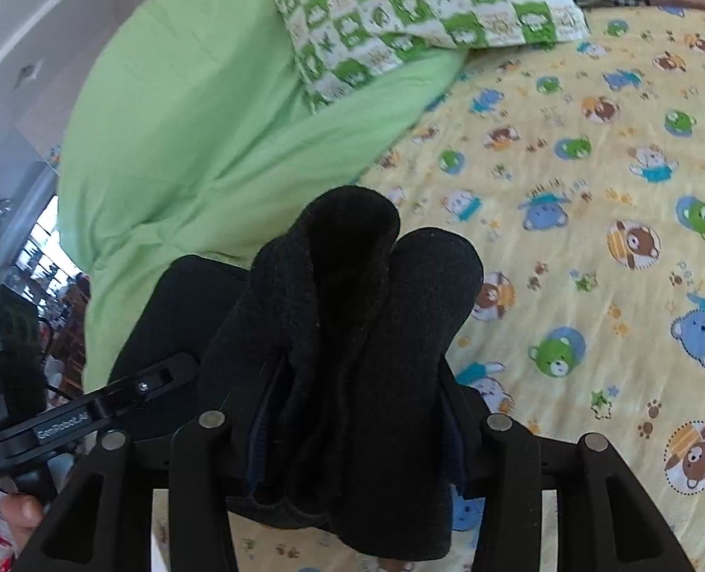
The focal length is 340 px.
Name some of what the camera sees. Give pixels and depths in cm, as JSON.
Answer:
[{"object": "pants", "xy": [356, 345], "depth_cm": 10.2}, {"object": "sheet", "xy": [635, 234], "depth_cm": 13.3}]

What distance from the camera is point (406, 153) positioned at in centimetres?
30.8

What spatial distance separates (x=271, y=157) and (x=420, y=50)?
0.206 meters

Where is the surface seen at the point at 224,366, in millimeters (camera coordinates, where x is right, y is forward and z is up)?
(-61, 155, -40)

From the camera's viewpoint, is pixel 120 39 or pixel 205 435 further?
pixel 120 39

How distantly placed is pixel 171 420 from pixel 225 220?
0.772 feet

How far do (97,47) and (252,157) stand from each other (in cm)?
286.9

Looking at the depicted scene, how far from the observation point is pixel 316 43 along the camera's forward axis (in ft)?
1.039

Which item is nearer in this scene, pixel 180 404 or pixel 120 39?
pixel 180 404

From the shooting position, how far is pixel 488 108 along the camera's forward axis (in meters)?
0.255

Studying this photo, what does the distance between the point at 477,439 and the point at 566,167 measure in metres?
0.187

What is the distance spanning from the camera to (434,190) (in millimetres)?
254

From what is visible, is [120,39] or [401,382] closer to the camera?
[401,382]

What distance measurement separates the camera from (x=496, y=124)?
0.240 meters

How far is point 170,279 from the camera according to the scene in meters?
0.224

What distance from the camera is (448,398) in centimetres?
9.4

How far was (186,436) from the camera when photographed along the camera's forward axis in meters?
0.071

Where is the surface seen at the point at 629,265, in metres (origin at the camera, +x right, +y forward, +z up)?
(0.139, 0.130, 0.008)
